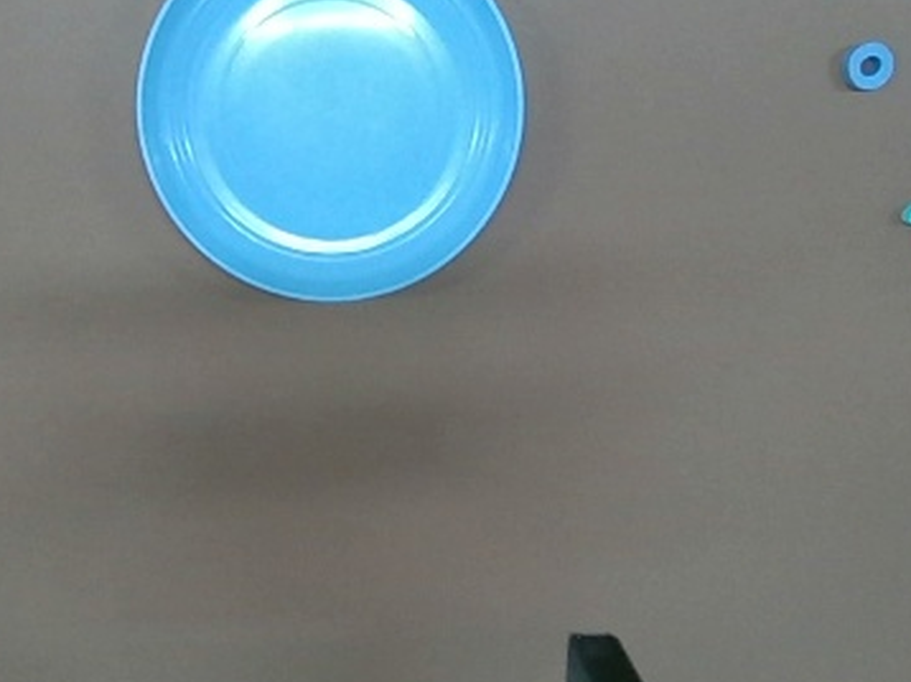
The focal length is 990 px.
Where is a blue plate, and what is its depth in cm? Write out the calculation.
Position in the image: (329, 108)
Edges: (138, 105), (522, 105)
Size in the image = 522 - 138 = 384 px
True size ≈ 19.7 cm
Depth = focal length × true size / size in the image = 990 × 19.7 / 384 = 50.8 cm
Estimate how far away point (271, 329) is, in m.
0.552
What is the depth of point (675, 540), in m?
0.586
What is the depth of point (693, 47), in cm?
52.5
